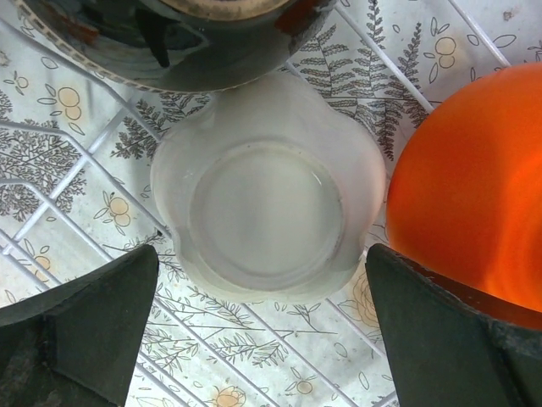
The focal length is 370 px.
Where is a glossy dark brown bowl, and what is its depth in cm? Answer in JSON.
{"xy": [181, 43], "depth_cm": 8.5}
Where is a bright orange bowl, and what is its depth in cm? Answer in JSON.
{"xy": [511, 170], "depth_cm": 11.2}
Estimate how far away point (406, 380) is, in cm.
11.0
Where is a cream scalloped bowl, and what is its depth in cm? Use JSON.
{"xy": [269, 216], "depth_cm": 12.1}
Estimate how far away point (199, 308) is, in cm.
20.9
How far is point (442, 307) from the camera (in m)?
0.09
